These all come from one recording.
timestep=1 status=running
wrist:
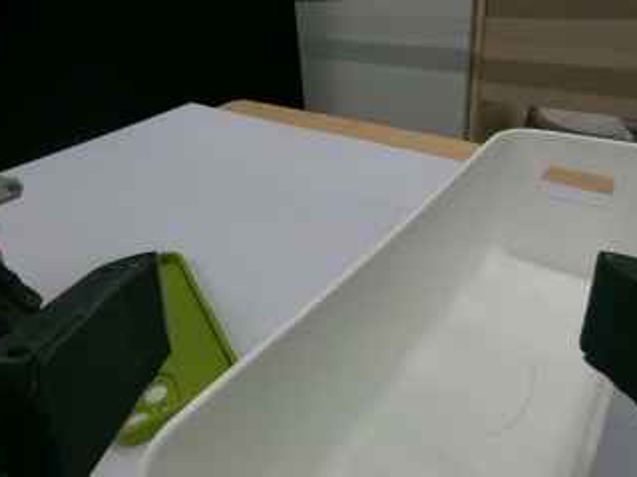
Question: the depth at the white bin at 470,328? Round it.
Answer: 0.26 meters

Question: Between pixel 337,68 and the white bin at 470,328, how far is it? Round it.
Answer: 1.66 meters

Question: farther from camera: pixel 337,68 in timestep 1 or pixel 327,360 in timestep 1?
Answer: pixel 337,68 in timestep 1

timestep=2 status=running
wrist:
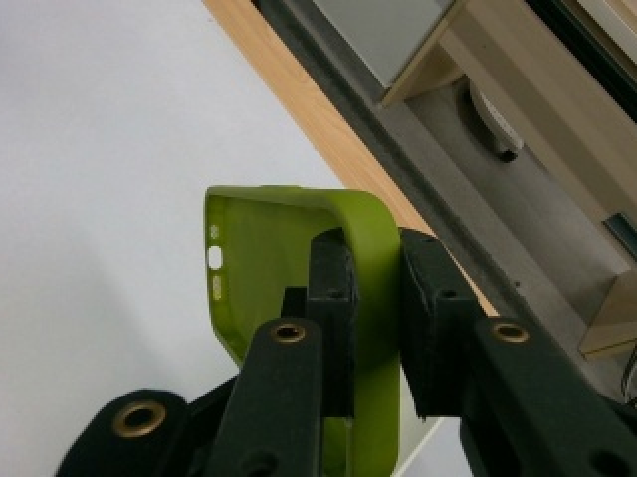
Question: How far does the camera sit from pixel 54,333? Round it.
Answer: 0.30 meters

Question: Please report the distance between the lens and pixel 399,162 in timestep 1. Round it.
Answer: 0.46 meters

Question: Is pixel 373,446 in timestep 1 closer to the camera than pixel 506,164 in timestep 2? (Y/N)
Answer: Y

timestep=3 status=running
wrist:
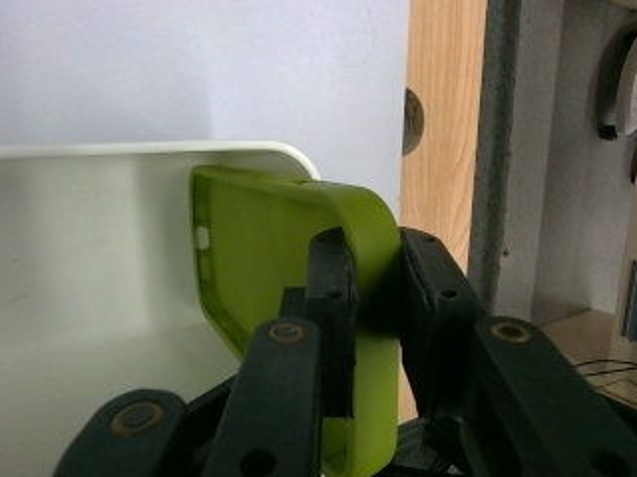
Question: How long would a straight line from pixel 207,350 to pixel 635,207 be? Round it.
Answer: 1.23 meters

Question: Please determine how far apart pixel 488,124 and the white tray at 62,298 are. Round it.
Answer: 1.26 meters

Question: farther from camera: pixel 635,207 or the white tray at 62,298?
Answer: pixel 635,207

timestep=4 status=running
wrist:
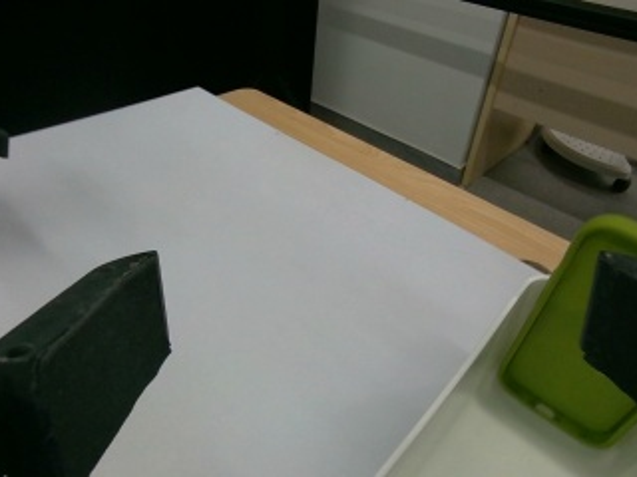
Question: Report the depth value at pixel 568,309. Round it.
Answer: 0.23 meters

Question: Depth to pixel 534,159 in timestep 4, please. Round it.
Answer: 1.81 meters

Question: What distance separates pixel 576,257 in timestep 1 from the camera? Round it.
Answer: 0.28 meters

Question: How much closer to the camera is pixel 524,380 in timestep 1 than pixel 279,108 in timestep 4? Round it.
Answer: 0.45 meters

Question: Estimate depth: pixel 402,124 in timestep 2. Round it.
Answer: 1.68 meters

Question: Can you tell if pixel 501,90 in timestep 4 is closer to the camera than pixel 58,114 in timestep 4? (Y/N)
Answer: N

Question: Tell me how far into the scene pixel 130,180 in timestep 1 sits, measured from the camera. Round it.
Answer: 0.51 meters

